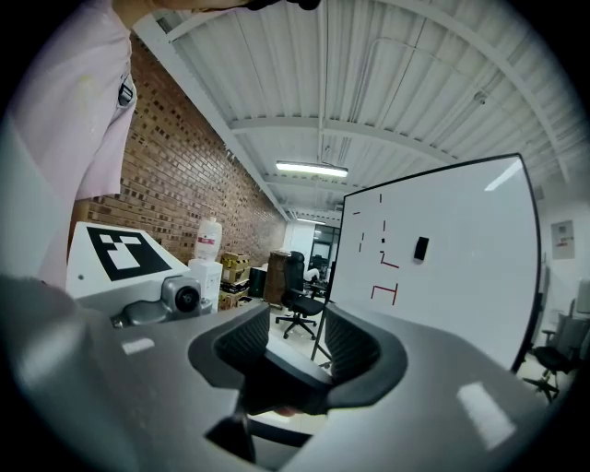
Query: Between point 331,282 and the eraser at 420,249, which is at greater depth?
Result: point 331,282
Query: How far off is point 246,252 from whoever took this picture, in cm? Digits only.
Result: 305.5
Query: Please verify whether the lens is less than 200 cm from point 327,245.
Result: no
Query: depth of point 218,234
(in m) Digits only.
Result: 1.532
